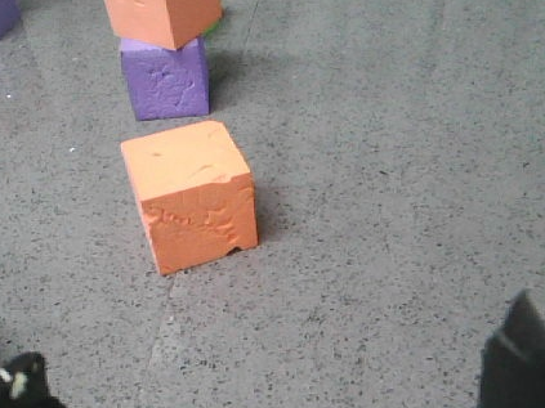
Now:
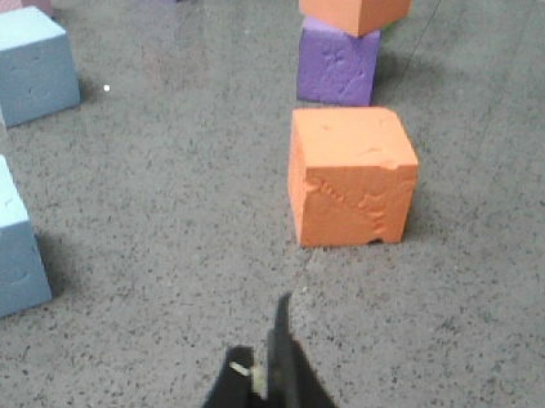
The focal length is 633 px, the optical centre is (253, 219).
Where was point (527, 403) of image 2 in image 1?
[394, 374]
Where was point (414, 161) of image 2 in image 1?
[245, 170]
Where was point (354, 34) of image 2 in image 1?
[172, 48]
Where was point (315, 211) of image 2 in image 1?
[164, 239]
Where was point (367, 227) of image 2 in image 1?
[221, 240]
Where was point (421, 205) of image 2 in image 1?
[272, 202]
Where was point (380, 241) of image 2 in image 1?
[238, 249]
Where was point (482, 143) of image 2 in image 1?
[320, 125]
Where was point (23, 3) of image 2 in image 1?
out of view
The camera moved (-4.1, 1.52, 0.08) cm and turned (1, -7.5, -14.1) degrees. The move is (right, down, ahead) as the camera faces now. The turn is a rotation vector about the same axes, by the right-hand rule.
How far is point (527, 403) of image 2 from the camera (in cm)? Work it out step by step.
In image 1: (394, 374)
Lens distortion: small
With the camera's turn undone = (394, 374) rotated by (-1, 7.5, 14.1) degrees = (438, 433)
Shift in x = 438 - 527 = -89 px
Pixels from centre = 438 - 253 = 185 px
Depth = (focal length * move right - pixels from centre * move ahead) / shift = (633 * (-4.1) - 185 * 0.08) / (-89) = (-2595.3 - 14.8) / (-89) = -2610.1 / (-89) = 29.3 cm
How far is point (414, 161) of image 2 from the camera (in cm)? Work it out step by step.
In image 1: (245, 170)
Lens distortion: small
With the camera's turn undone = (245, 170) rotated by (-1, 7.5, 14.1) degrees = (338, 190)
Shift in x = 338 - 414 = -76 px
Pixels from centre = 338 - 253 = 85 px
Depth = (focal length * move right - pixels from centre * move ahead) / shift = (633 * (-4.1) - 85 * 0.08) / (-76) = (-2595.3 - 6.8) / (-76) = -2602.1 / (-76) = 34.2 cm
